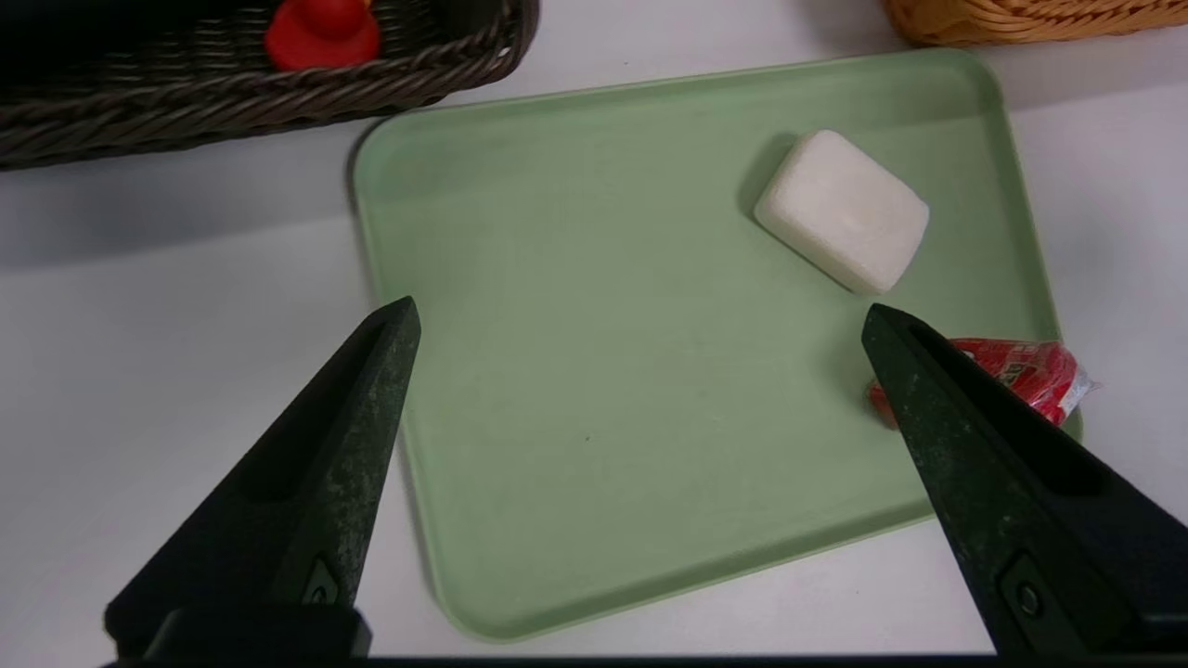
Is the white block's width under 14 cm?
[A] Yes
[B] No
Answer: A
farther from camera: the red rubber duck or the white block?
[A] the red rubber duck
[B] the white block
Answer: B
